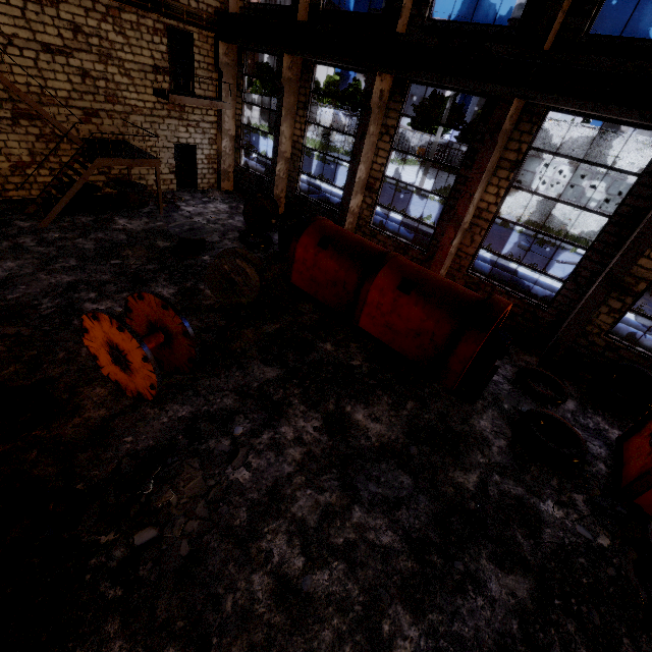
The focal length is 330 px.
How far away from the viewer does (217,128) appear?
1692 cm

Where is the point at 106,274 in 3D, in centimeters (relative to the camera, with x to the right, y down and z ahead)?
(-653, -153, 970)

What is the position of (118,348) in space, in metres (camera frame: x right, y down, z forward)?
(-3.73, 0.41, 5.86)

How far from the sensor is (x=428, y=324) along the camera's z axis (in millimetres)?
8438

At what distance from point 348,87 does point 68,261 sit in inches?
2679

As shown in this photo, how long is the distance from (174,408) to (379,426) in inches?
170

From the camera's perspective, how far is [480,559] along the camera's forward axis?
539 centimetres

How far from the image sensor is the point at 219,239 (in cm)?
1322

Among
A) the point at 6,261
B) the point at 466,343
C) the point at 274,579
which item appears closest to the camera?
the point at 274,579

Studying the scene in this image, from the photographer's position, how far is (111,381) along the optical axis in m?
6.60

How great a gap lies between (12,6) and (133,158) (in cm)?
502

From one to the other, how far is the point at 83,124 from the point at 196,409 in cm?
1353

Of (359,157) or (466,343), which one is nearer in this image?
(466,343)

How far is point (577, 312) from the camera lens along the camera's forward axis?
9453 millimetres

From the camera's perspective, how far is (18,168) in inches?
481

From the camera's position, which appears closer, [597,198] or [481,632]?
[481,632]

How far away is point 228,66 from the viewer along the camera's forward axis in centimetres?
1544

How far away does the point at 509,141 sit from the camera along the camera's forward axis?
9789 millimetres

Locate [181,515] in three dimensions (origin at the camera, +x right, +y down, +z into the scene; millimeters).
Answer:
(-2194, 2891, 4961)

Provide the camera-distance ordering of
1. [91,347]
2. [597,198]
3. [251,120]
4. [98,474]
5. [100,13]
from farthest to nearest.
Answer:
[251,120]
[597,198]
[100,13]
[91,347]
[98,474]

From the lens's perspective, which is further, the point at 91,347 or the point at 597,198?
the point at 597,198

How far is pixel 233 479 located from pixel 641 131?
102 meters

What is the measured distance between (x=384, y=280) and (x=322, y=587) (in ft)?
22.6
